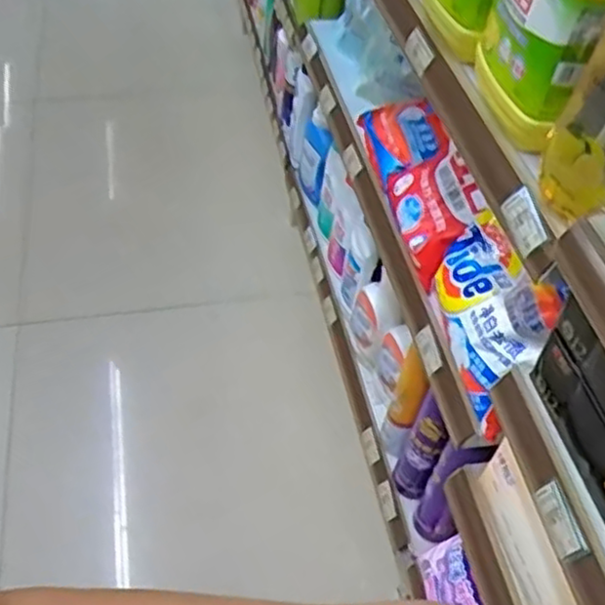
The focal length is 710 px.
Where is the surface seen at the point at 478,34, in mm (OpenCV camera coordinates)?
(175, -266, 708)

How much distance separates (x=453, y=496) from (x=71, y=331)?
0.858 meters

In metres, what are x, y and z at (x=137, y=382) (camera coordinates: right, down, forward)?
(-0.355, 0.171, 1.530)

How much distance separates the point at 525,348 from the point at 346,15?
2.632 feet

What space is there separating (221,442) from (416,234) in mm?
907

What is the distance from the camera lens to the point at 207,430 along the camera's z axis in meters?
1.624

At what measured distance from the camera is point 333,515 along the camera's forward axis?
5.659ft

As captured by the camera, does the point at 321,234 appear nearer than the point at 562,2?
No

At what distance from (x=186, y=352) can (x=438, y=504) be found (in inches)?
26.97

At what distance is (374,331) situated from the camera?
3.823 ft

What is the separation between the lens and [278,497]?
5.611 feet

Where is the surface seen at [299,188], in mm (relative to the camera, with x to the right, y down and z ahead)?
(-7, -243, 1524)

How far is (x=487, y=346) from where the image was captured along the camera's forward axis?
74.0 centimetres

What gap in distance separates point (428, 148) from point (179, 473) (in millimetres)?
1006

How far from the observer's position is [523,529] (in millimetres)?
722

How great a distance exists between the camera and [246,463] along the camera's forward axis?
1.669 m

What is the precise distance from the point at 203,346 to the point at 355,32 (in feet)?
2.239

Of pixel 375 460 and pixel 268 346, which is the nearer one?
pixel 375 460

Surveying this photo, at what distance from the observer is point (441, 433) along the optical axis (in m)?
0.954

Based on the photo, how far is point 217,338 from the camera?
4.863 feet

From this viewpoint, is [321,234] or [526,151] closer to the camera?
[526,151]

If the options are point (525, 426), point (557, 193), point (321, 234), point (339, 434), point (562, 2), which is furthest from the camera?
point (339, 434)

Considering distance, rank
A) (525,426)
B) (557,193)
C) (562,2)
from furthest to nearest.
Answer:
(525,426) > (557,193) > (562,2)
